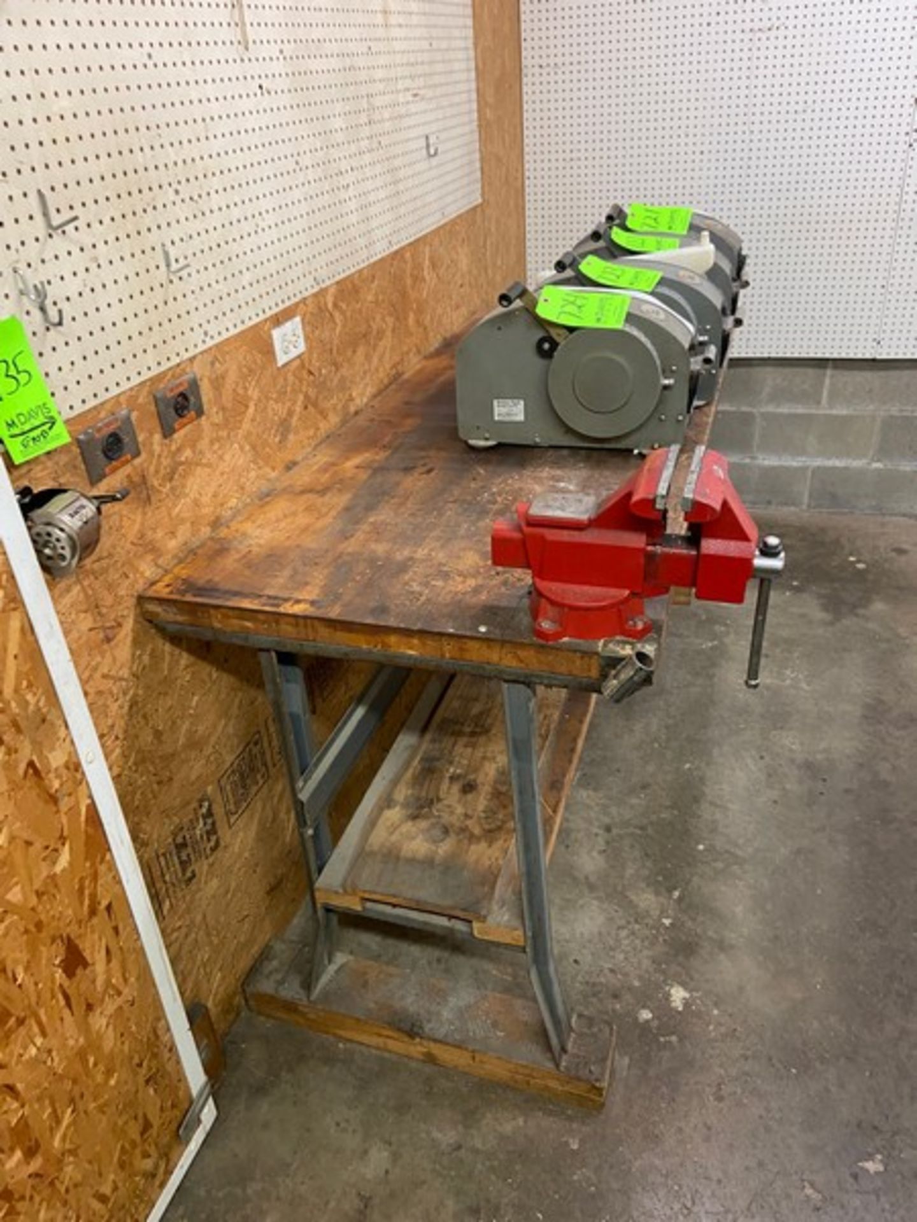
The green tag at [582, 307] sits 2.07 m from the camera.
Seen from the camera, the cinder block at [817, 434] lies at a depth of 3.77 m.
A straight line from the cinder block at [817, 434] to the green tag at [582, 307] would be 1.94 m long.
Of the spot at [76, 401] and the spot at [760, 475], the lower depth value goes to the spot at [76, 401].
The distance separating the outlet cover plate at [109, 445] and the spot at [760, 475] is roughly 2.68 m.
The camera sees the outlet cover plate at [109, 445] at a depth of 1.67 m.
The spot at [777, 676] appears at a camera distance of 3.03 m.
